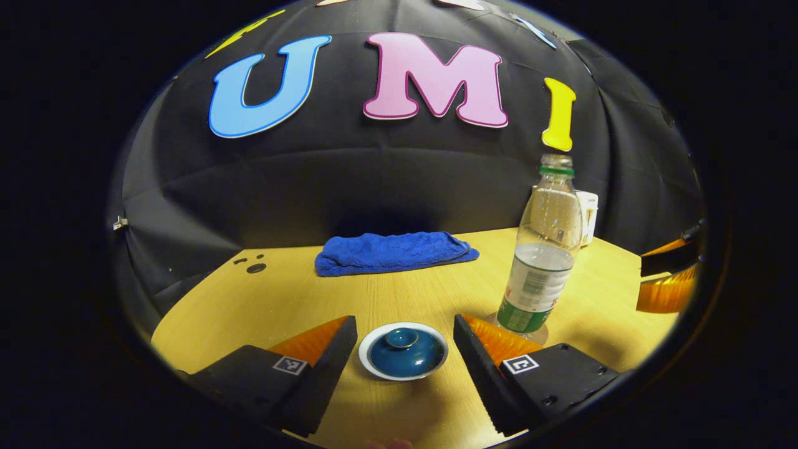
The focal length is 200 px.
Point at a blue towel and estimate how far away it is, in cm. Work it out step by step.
Pixel: (393, 252)
Opposite edges: (316, 257), (471, 247)
Span in the image = √((471 − 316)² + (257 − 247)²) = 155 px
Real span ≈ 32.0 cm
Depth = focal length × real span ÷ span in the image = 200 × 32.0 ÷ 155 = 41.3 cm
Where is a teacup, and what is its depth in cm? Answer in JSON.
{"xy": [404, 352], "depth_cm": 12.6}
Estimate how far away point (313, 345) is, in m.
0.09
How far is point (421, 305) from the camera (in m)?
0.27
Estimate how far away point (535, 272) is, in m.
0.13
